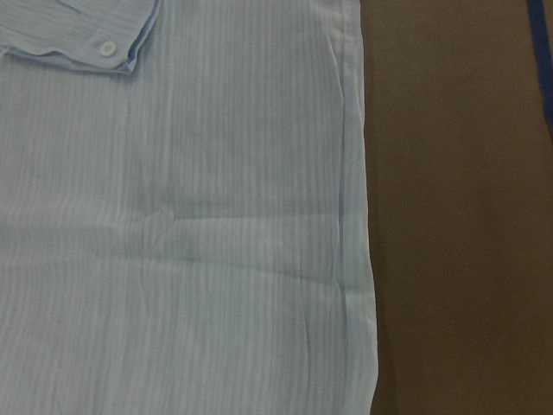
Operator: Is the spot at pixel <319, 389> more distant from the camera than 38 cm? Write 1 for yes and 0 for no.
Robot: 0
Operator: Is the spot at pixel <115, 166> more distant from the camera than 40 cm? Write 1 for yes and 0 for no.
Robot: 0
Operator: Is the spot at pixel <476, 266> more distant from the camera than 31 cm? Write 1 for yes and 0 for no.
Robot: 0
